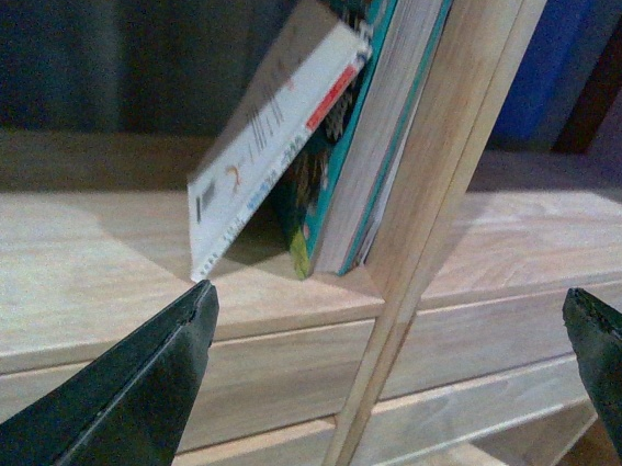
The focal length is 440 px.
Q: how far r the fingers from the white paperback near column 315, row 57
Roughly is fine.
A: About 23 cm from the white paperback near column 315, row 57.
